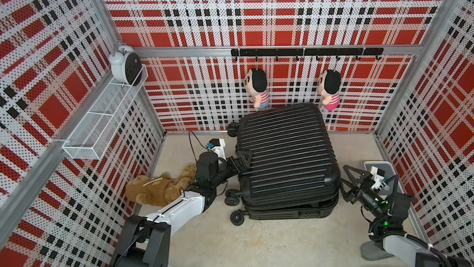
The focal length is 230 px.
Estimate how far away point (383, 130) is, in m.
1.23
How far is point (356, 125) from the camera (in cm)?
125.8
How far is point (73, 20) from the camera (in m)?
0.70
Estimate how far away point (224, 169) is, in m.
0.77
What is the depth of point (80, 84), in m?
0.74
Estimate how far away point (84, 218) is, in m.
0.73
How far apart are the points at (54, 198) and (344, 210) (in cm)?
97.3
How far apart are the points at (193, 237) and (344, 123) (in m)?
0.94
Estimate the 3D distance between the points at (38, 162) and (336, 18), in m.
1.01
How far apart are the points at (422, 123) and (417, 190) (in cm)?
28.6
